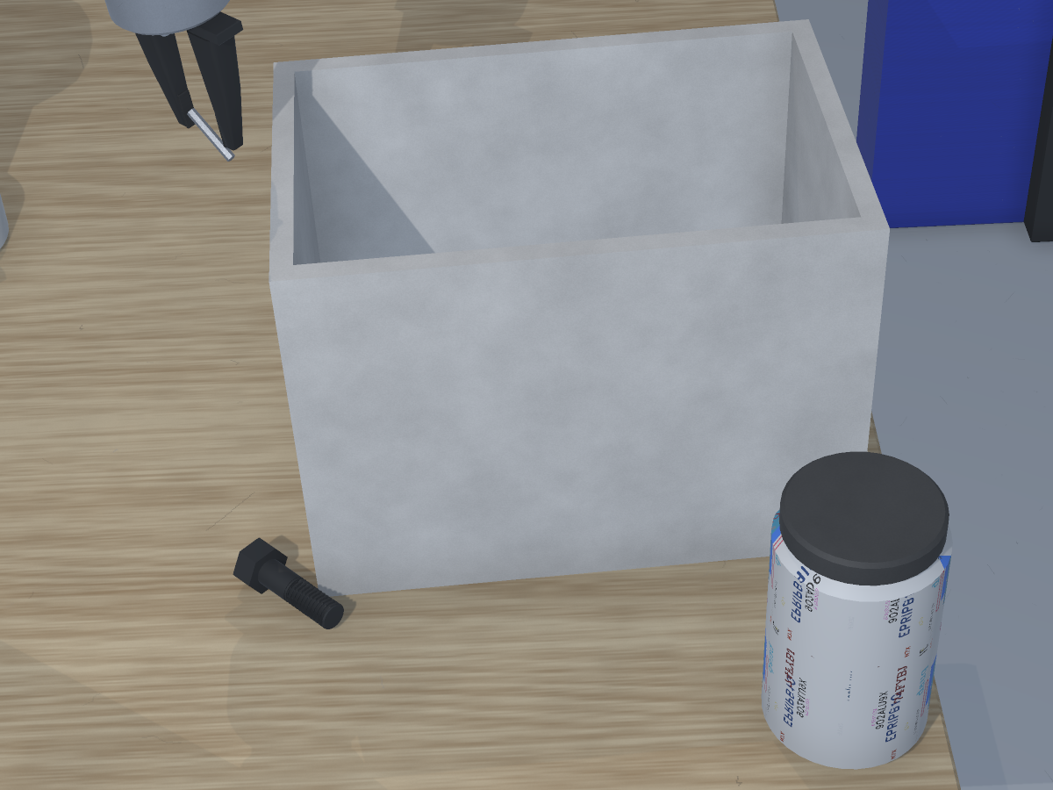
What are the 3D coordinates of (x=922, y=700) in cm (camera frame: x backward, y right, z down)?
(-95.3, 19.4, 14.9)

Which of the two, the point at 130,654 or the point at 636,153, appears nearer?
the point at 130,654

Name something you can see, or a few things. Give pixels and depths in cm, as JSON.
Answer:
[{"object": "bolt", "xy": [285, 583], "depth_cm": 105.6}]

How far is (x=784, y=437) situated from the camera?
40.36 inches

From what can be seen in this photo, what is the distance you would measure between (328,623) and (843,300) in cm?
32.3

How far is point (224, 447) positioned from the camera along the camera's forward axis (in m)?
1.170

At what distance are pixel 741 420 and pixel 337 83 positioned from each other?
11.53 inches

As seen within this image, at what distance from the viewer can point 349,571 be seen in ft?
3.486

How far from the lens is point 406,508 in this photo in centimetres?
103.5

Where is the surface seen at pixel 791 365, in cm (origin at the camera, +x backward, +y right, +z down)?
(-99.3, 13.5, -1.5)

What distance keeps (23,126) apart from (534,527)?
23.99 inches

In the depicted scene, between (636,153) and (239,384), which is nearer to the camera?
(636,153)

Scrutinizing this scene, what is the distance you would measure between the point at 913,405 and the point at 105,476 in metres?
1.439

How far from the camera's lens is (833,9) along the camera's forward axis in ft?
10.235

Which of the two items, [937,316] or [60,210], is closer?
[60,210]

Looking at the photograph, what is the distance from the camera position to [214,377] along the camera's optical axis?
121.9cm

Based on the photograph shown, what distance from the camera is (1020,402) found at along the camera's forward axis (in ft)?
7.851

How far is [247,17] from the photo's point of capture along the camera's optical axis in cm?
155.3
